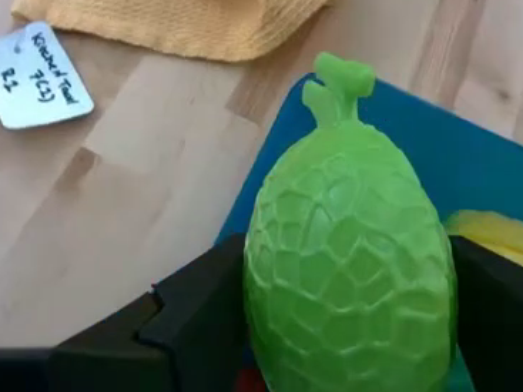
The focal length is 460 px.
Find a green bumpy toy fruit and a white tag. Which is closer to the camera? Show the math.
Green bumpy toy fruit: at (349, 285), depth ≈ 8.0 cm
White tag: at (30, 76), depth ≈ 20.5 cm
Depths: 8.0 < 20.5
Closer: green bumpy toy fruit
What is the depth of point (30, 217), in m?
0.184
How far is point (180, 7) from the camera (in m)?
0.231
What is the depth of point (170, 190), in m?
0.198
